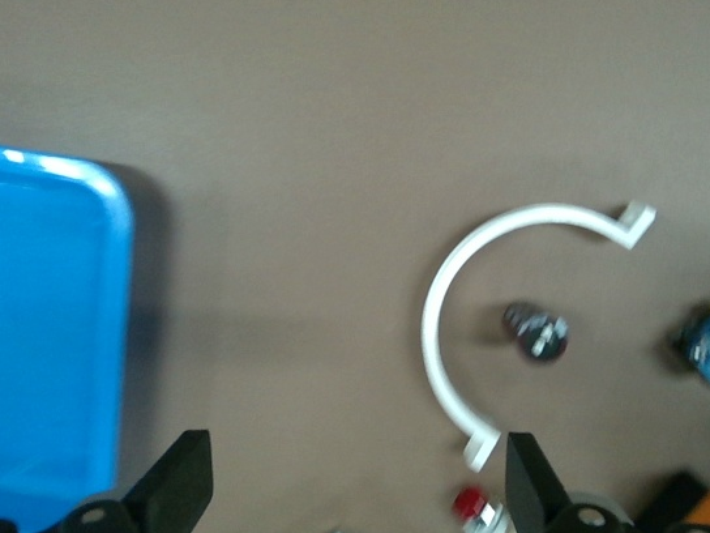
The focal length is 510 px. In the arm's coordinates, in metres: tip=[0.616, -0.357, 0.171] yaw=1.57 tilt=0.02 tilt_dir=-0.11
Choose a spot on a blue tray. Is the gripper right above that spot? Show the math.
Blue tray: pixel (51, 221)
Going straight down, the gripper lands at: (376, 332)
Error right in the image ≈ -0.212 m
Error up in the image ≈ 0.078 m
Image right, in the arm's axes = (cos(yaw), sin(yaw)) = (cos(1.57), sin(1.57)) = (0.001, 1.000)
Image up, in the arm's axes = (-sin(yaw), cos(yaw)) = (-1.000, 0.001)
Move = error right * image right + error up * image up = -0.212 * (0.001, 1.000) + 0.078 * (-1.000, 0.001) = (-0.078, -0.212) m
Target = tip + move = (0.616, -0.357) + (-0.078, -0.212) = (0.538, -0.569) m
Length of the move = sqrt((-0.078)^2 + (-0.212)^2) = 0.226 m
Lined up (within 0.02 m)? 0.226 >= 0.02, so no
